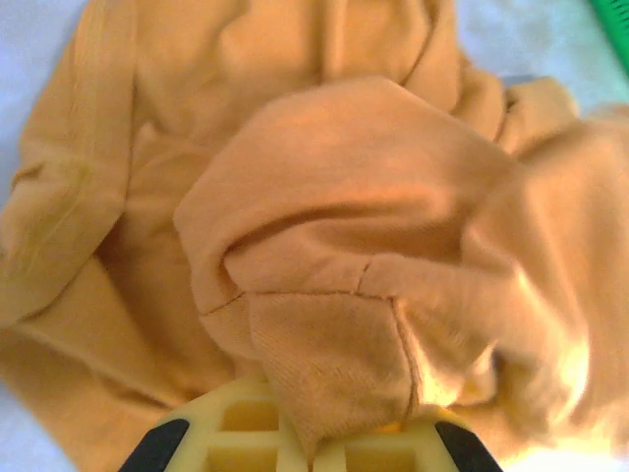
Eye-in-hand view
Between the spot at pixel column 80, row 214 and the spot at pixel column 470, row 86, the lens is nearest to the spot at pixel column 80, row 214.
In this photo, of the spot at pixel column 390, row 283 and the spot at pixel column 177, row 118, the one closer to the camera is the spot at pixel column 390, row 283.
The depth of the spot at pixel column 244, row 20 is 195 millimeters.
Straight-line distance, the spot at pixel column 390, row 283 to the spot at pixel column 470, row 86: 217 millimeters.
